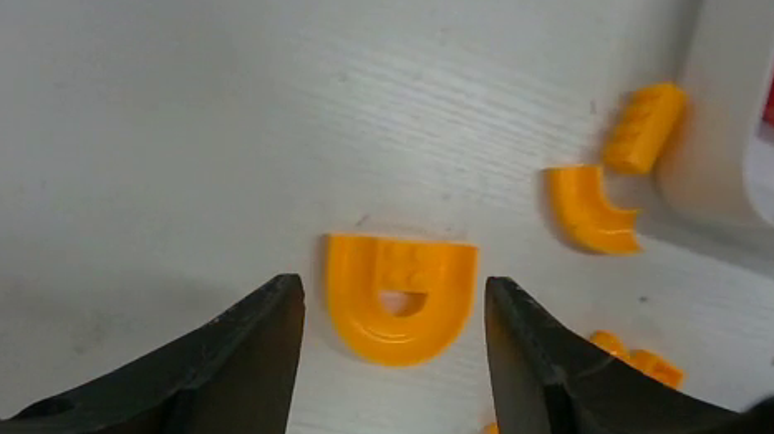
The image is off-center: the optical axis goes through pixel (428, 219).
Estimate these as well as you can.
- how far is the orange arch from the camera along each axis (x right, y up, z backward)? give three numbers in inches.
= (-0.3, -0.8, -7.8)
